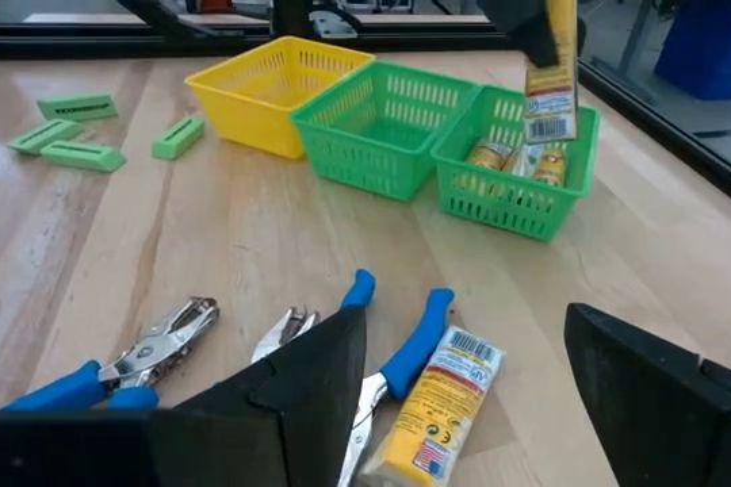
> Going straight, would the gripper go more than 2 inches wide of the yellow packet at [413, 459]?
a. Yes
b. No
a
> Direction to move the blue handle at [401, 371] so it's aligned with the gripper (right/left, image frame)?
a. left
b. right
b
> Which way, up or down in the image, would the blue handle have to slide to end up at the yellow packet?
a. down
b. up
a
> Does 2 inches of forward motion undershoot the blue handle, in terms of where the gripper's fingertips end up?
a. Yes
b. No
a
